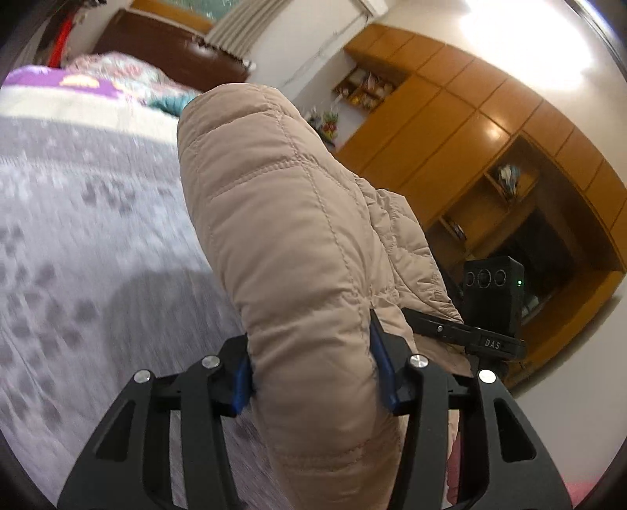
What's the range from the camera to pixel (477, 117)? I'd say 1.27 m.
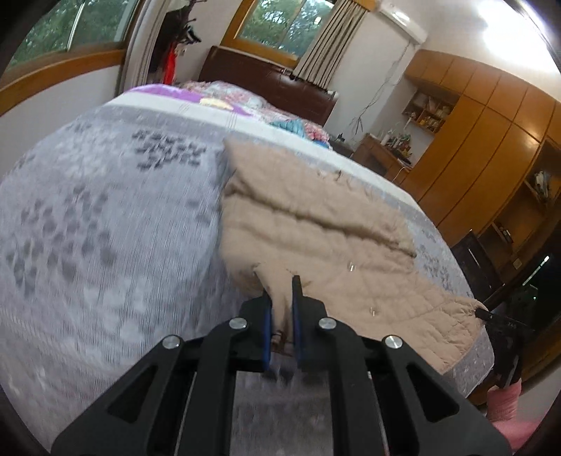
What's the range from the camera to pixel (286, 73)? I'd say 2.18 m.
